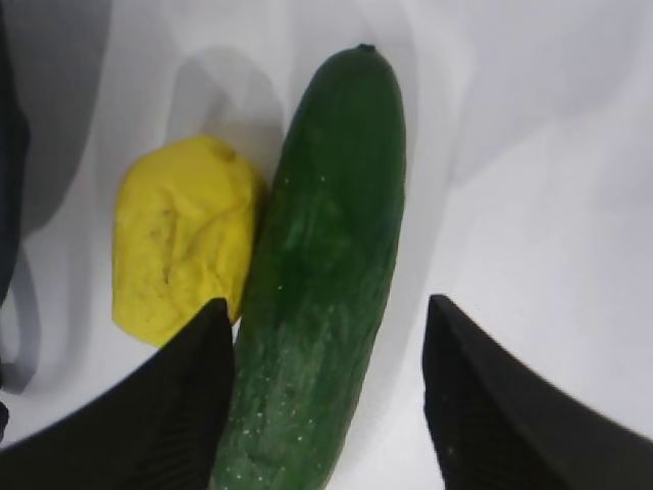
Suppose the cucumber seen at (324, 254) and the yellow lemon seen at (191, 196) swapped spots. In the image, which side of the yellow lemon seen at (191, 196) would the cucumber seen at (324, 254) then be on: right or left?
left
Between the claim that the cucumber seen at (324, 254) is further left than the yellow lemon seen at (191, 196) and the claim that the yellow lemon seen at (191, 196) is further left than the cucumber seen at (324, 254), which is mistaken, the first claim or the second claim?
the first claim
